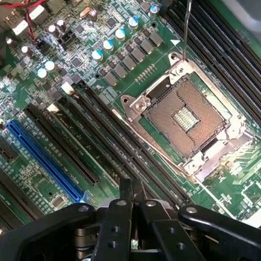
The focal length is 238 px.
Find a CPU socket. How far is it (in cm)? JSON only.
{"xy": [186, 120], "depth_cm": 20.8}
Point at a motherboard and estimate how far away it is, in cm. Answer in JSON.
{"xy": [119, 50], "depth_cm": 20.7}
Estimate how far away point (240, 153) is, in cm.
20.8
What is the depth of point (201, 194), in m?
0.21
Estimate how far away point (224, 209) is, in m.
0.21
